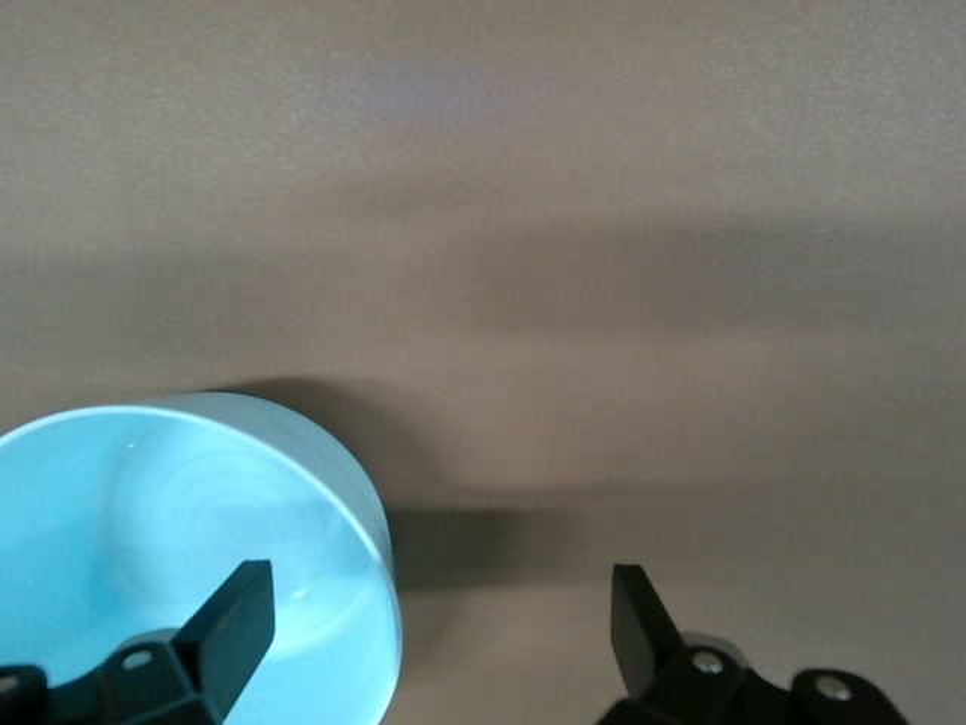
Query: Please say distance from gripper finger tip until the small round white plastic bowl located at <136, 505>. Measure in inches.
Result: 4.0 in
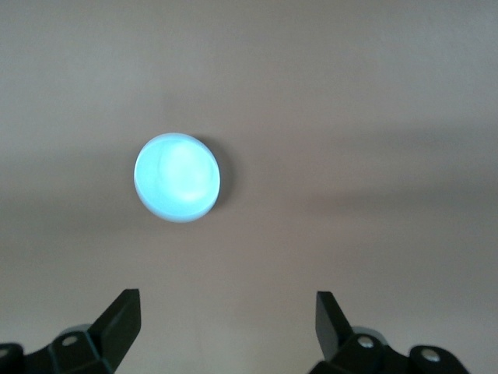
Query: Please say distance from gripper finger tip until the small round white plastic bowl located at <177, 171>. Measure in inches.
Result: 12.4 in
